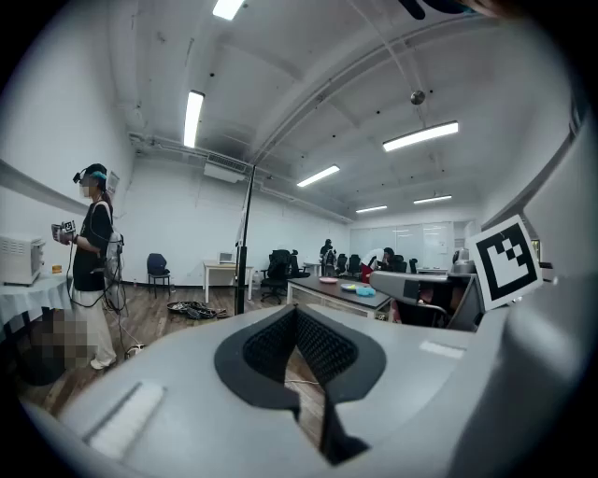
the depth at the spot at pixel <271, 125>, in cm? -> 232.5cm
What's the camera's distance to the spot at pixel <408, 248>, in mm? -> 4857mm
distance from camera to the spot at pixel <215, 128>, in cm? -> 232.4cm
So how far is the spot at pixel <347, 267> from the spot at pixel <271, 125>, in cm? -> 630.2cm
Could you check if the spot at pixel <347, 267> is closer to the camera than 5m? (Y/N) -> N
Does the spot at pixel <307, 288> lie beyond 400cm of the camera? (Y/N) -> N
